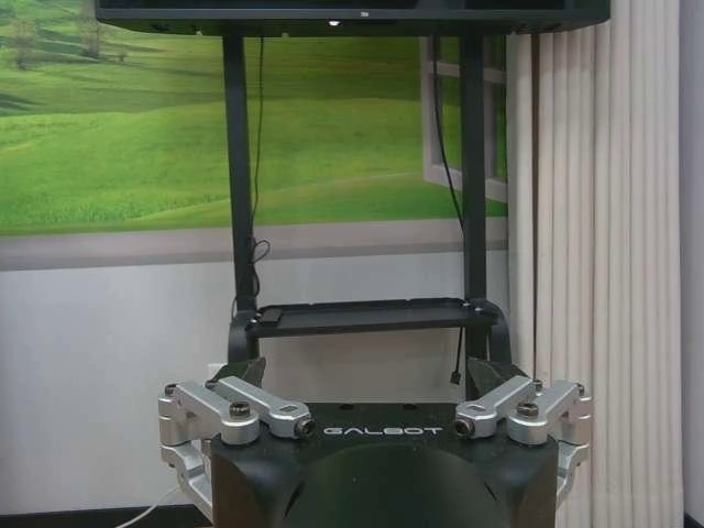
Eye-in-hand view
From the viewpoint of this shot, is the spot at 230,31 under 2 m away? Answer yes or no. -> yes
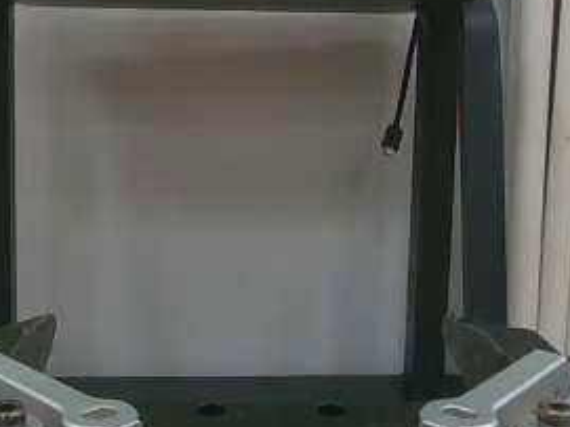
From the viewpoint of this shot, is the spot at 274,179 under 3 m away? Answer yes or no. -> yes
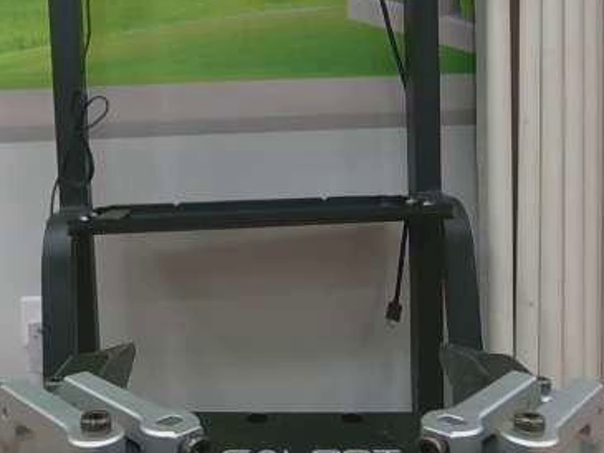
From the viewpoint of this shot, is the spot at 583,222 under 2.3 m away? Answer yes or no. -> yes
